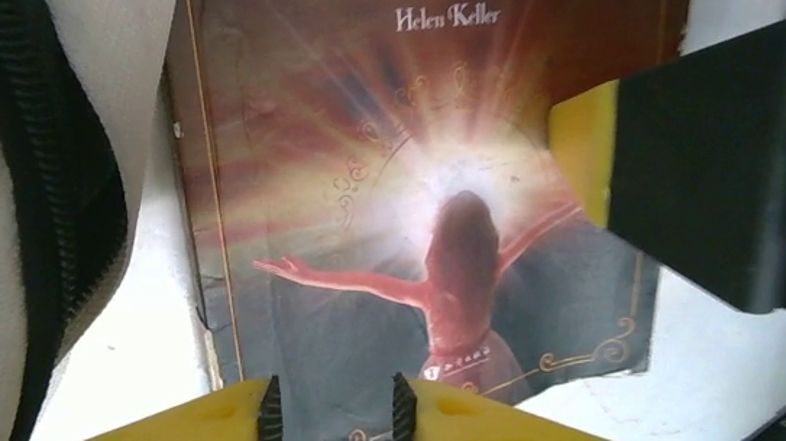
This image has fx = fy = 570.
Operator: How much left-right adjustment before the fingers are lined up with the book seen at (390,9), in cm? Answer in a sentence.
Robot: The lateral shift required before the jaws line up with the book seen at (390,9) is 1.3 cm to the right.
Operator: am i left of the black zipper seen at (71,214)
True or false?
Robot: false
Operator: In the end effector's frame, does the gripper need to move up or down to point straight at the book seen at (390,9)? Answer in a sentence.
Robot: For pointing at the book seen at (390,9), the required vertical shift in the tool frame is up.
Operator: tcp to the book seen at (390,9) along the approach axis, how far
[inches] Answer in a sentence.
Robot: In the gripper's forward direction, the gap from the tips to the book seen at (390,9) measures 2.9 in.
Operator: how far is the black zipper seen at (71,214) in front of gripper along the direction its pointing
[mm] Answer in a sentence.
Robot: Looking down the gripper's axis, the fingertips are behind the black zipper seen at (71,214) by 9 mm.
